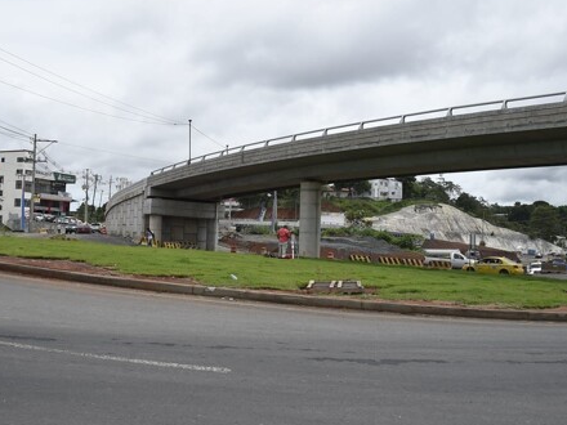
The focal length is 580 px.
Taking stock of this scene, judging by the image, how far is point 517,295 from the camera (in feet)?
50.8

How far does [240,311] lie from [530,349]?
5.36 meters

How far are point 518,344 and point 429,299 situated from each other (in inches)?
201

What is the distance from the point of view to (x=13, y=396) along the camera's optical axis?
5239 mm

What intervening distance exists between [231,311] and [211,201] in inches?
1871

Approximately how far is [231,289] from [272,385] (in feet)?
26.3

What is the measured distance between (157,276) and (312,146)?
20.4m

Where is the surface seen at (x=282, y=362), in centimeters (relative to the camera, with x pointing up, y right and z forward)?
(-180, -1, 699)

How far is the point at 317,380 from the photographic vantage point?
6.25 metres

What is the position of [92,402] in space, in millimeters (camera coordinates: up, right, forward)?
(-1670, -1681, 5154)

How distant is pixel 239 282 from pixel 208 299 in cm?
176

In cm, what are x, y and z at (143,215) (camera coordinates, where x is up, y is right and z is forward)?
(-30, -1346, 5587)

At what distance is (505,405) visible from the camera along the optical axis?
561 centimetres

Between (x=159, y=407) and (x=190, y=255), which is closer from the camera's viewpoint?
(x=159, y=407)

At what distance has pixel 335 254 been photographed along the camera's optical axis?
59066mm

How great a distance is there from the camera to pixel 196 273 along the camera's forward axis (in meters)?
16.1

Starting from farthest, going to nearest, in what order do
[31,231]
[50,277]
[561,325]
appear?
[31,231], [50,277], [561,325]

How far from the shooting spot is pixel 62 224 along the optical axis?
69.8 metres

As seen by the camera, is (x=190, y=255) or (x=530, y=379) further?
(x=190, y=255)

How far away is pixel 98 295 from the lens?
12612 mm

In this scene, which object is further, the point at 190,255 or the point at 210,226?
the point at 210,226

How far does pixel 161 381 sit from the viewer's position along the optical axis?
5.90m

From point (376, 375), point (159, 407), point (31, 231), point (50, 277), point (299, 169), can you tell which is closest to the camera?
point (159, 407)
